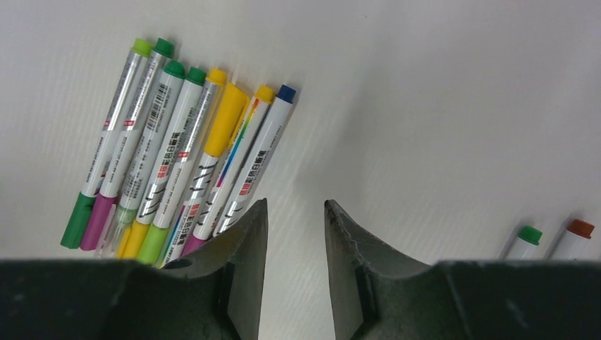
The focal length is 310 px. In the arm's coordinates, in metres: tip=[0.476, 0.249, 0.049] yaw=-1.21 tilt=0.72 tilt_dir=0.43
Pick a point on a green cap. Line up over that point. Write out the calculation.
Green cap: pixel (531, 234)
Going straight down, the gripper lands at: (300, 188)
Error right in the image ≈ 0.132 m
Error up in the image ≈ -0.023 m
Image right, in the arm's axes = (cos(yaw), sin(yaw)) = (cos(-1.21), sin(-1.21)) = (0.353, -0.936)
Image up, in the arm's axes = (-sin(yaw), cos(yaw)) = (0.936, 0.353)
Move = error right · image right + error up · image up = 0.132 · (0.353, -0.936) + (-0.023) · (0.936, 0.353) = (0.025, -0.132) m
New position = tip + move = (0.476, 0.249) + (0.025, -0.132) = (0.501, 0.117) m
Length of the move = √(0.025² + (-0.132)²) = 0.134 m
Lined up before the move (within 0.02 m)? 0.134 ≥ 0.02, so no
